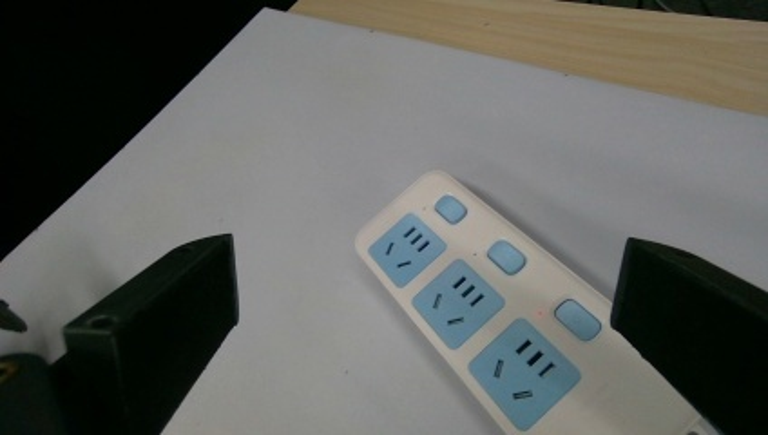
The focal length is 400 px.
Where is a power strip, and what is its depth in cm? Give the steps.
Location: (489, 314)
Opposite edges: (464, 382), (584, 282)
Size in the image = √((584 - 464)² + (382 - 282)²) = 156 px
Actual size ≈ 6.9 cm
Distance = focal length · actual size / size in the image = 400 · 6.9 / 156 = 17.7 cm
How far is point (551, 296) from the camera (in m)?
0.176
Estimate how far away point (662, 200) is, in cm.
20.8
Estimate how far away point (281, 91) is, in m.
0.393
